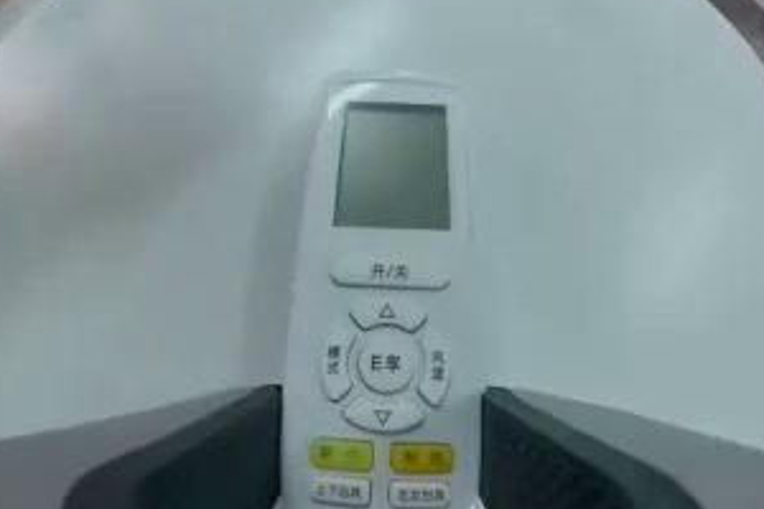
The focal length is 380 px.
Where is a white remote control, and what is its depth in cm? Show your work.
Pixel: (380, 375)
Edge pixels: (289, 337), (475, 341)
Span in the image = √((475 − 289)² + (341 − 337)²) = 186 px
Physical span ≈ 4.7 cm
Distance = focal length × physical span / span in the image = 380 × 4.7 / 186 = 9.6 cm
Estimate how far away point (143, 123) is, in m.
0.15
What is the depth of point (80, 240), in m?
0.13
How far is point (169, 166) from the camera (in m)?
0.14
